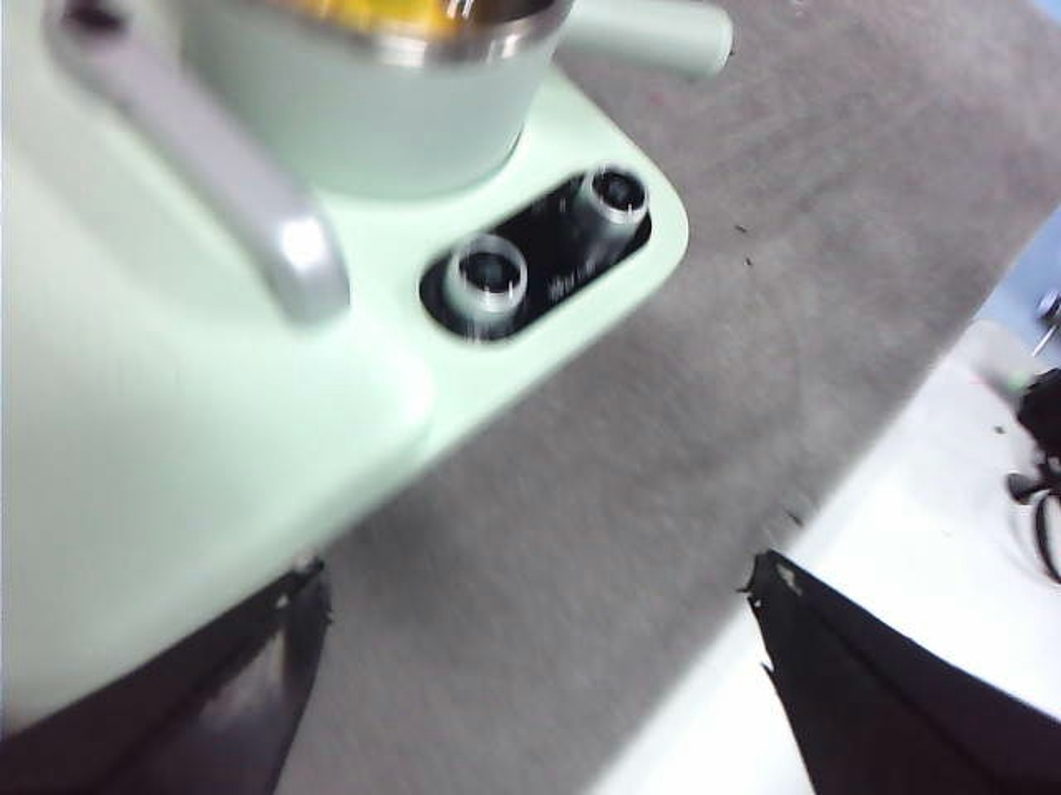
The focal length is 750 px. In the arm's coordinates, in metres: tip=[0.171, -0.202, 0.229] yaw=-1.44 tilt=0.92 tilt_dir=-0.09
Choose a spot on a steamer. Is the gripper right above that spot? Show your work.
Steamer: at (383, 100)
Where the gripper would land: (404, 734)
Offset right in the picture ≈ -0.041 m
Offset up in the picture ≈ 0.197 m
Picture right, in the arm's axes = (cos(yaw), sin(yaw)) = (cos(-1.44), sin(-1.44)) = (0.130, -0.991)
Picture up, in the arm's axes = (-sin(yaw), cos(yaw)) = (0.991, 0.130)
Move = offset right * picture right + offset up * picture up = -0.041 * (0.130, -0.991) + 0.197 * (0.991, 0.130) = (0.190, 0.066) m
Goal = tip + move = (0.171, -0.202) + (0.190, 0.066) = (0.361, -0.136) m
Length of the move = sqrt(0.190^2 + 0.066^2) = 0.201 m
Lined up (within 0.02 m)? 0.201 >= 0.02, so no
